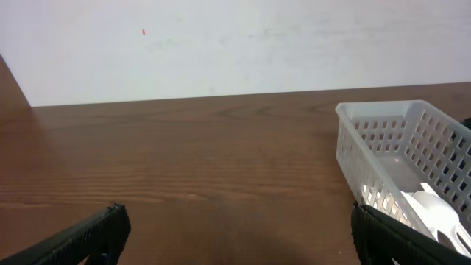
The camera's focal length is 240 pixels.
The separation between the fingertips and the spoon at column 442, row 213 measures 287 mm.
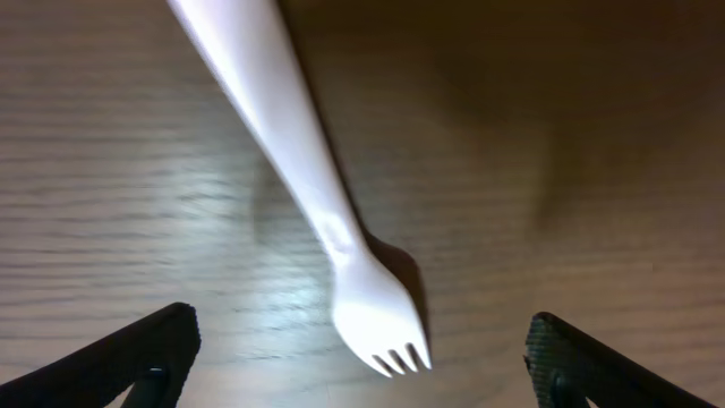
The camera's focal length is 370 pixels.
The separation between the fingertips and the white fork measures 84 mm.
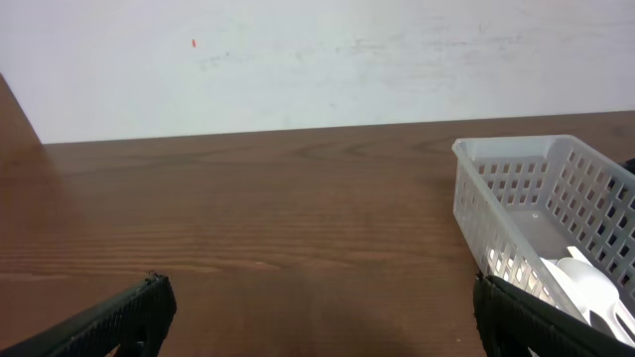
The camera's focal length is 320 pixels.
The separation between the fingertips and the spoon at column 593, row 284 measures 287 mm.
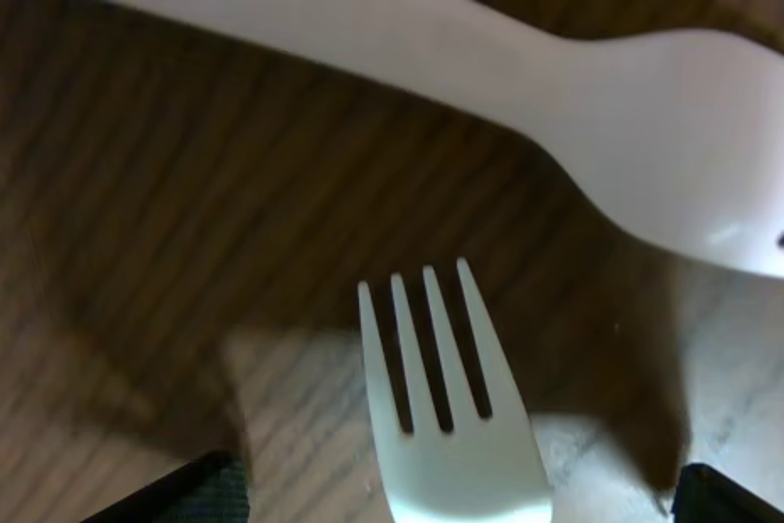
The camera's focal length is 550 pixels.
The separation between the fingertips and the white fork at column 466, row 486 measures 6 mm.
